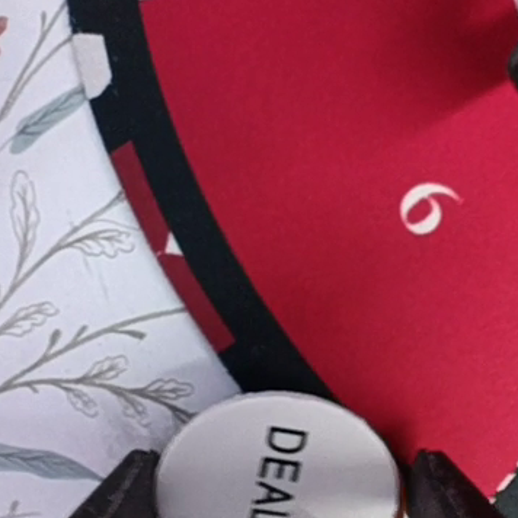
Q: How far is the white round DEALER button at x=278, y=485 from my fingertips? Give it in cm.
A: approx. 1.1 centimeters
